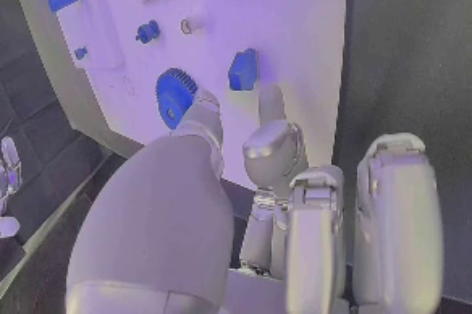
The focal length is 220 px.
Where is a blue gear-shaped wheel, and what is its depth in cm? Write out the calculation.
Pixel: (177, 89)
Edge pixels: (160, 111), (186, 74)
Apparent span = √((186 − 160)² + (111 − 74)²) = 45 px
Physical span ≈ 3.9 cm
Distance = focal length × physical span / apparent span = 220 × 3.9 / 45 = 19.1 cm
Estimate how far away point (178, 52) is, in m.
0.177
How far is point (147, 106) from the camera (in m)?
0.252
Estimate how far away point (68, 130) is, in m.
1.058
